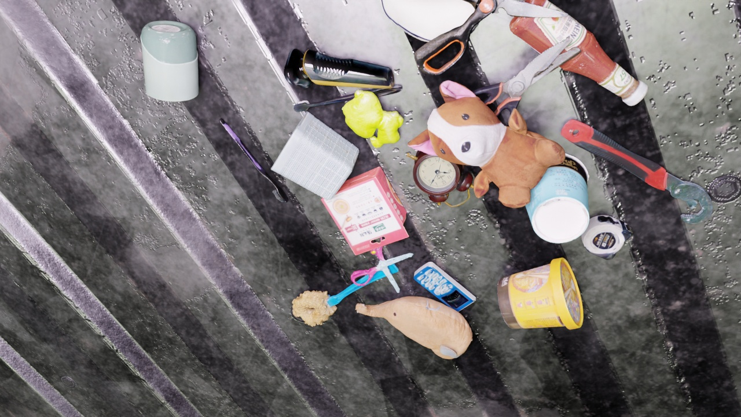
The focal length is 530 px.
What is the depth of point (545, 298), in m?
0.859
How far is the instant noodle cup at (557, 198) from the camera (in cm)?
80.7
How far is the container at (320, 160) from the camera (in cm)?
87.6
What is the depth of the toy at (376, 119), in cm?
84.6
